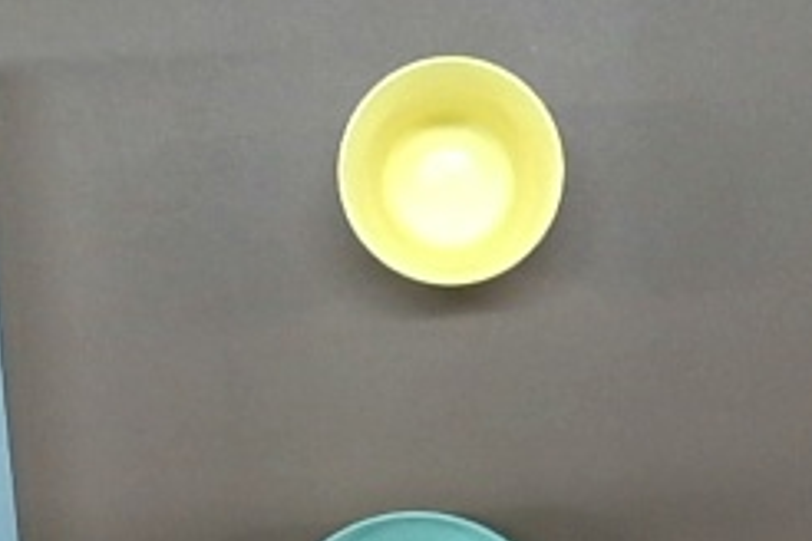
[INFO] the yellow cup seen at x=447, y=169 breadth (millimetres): 83
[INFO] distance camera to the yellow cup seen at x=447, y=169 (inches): 20.0
